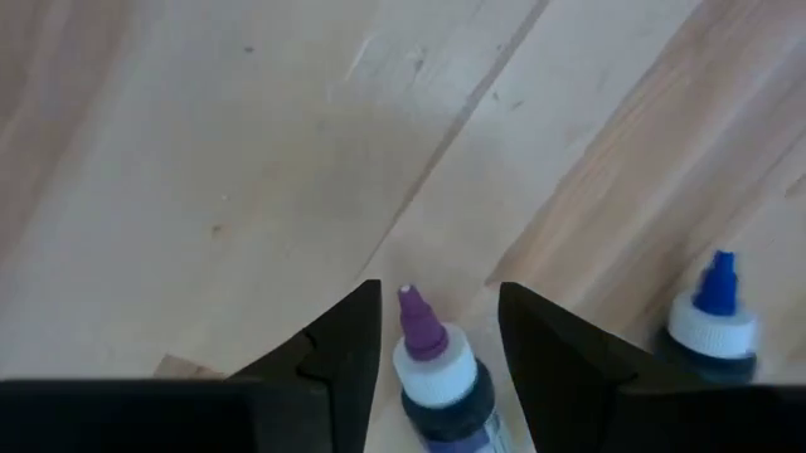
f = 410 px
[request] need to line up on the purple-capped bottle near x=435, y=378, how much each way
Measure in cm.
[reply] left by 0.0; down by 3.8
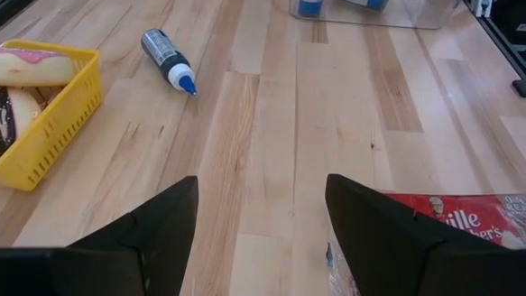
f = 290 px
[request] need to line up on the red snack packet near x=463, y=219, how much each way
Measure in cm.
[reply] right by 16.5; down by 8.3
